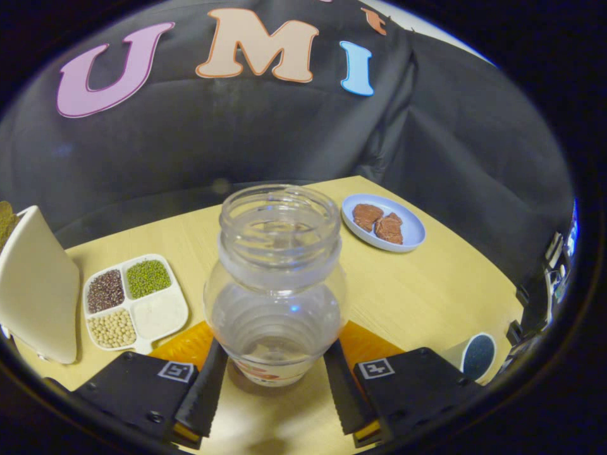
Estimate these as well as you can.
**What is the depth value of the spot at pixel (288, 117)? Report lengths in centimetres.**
about 50.4 centimetres

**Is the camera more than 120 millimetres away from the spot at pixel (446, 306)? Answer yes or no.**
yes

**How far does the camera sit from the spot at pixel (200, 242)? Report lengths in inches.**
about 11.5 inches

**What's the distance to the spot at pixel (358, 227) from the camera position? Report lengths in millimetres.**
about 370 millimetres

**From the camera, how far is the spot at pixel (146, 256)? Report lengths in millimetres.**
about 224 millimetres

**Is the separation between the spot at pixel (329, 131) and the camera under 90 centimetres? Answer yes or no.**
yes

